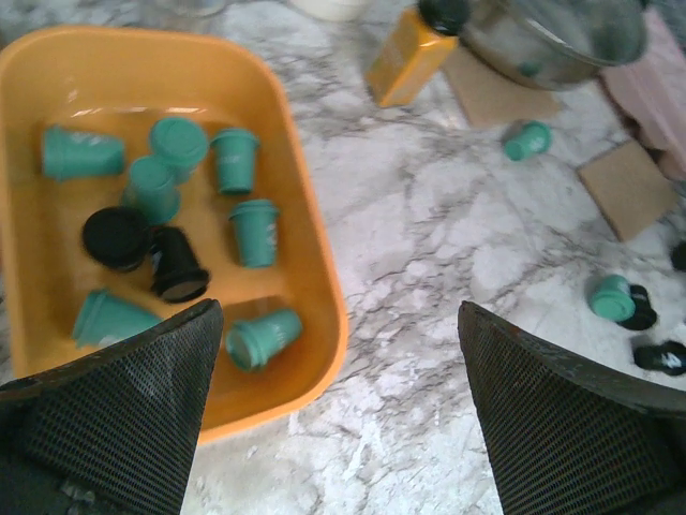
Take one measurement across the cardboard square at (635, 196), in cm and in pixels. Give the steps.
Physical span ≈ 10.1 cm
Edges: (608, 152), (652, 222)
Apparent span = √((652 − 608)² + (222 − 152)²) = 83 px
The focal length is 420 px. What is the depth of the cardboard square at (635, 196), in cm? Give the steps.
Distance from the camera = focal length × physical span ÷ apparent span = 420 × 10.1 ÷ 83 = 51.1 cm
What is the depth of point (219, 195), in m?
0.31
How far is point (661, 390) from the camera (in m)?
0.07
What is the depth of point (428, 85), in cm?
44.2
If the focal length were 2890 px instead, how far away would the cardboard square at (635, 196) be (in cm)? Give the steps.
Distance from the camera = focal length × physical span ÷ apparent span = 2890 × 10.1 ÷ 83 = 351.7 cm
